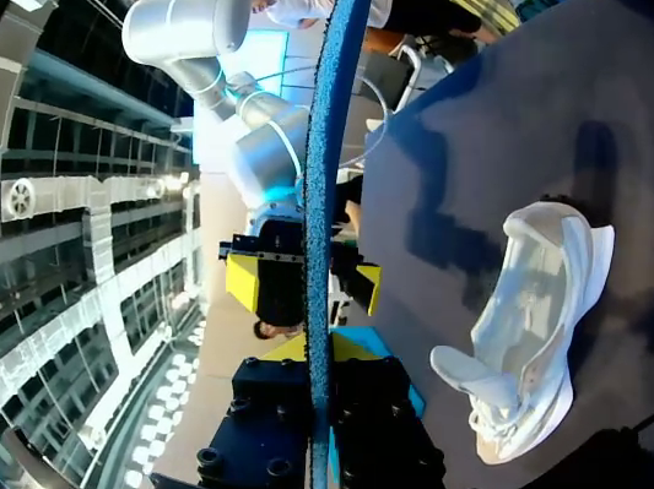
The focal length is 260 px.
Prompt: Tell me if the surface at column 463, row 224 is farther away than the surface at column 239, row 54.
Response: No

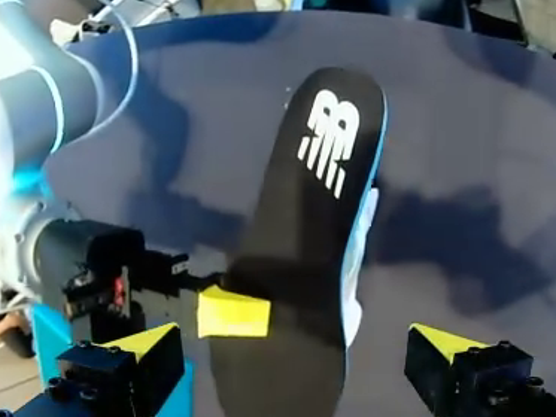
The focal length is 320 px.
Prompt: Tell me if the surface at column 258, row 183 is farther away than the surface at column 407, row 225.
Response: Yes

